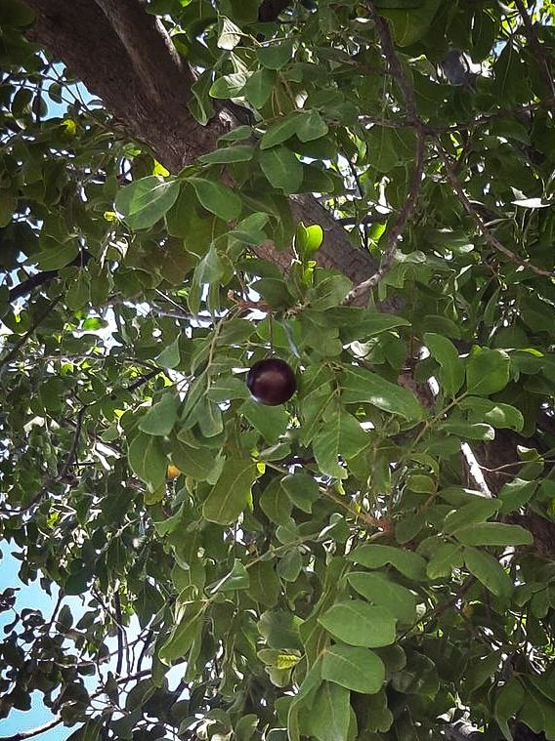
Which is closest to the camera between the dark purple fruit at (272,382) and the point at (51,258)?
the dark purple fruit at (272,382)
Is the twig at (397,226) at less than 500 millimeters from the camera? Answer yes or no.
no
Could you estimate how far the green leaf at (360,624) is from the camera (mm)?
944 millimeters
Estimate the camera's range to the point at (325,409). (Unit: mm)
975 millimeters
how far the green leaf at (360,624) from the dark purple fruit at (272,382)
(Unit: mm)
184 millimeters
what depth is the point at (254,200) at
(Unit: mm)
1029 millimeters
